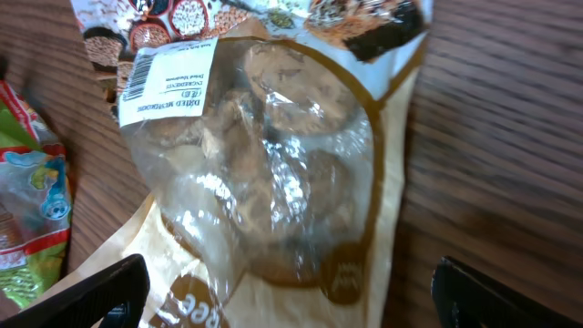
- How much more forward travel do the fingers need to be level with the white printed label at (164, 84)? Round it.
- 5cm
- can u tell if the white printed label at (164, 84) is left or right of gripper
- left
